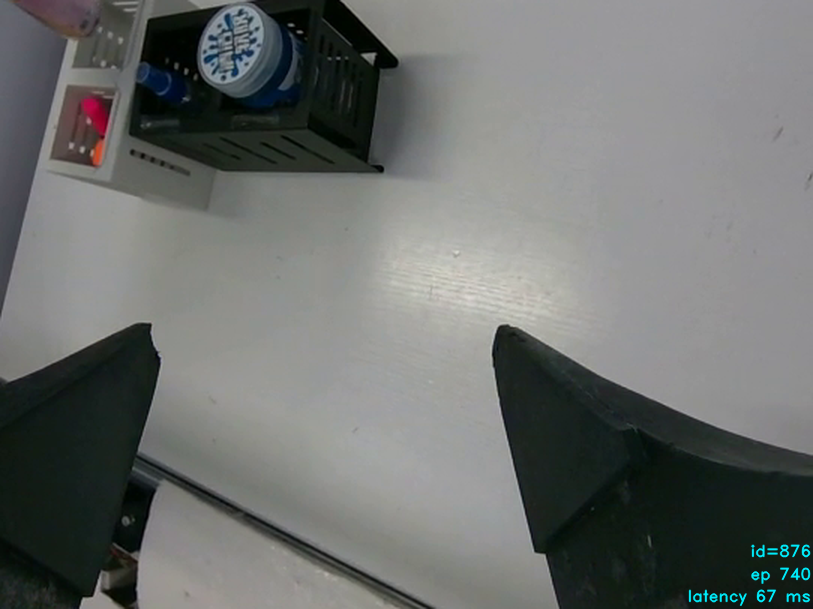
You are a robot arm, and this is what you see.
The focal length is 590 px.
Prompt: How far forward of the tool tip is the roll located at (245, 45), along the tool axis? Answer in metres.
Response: 0.297m.

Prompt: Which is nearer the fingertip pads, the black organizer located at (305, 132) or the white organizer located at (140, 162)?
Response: The black organizer.

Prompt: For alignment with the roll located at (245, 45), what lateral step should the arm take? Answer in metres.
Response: 0.067m left.

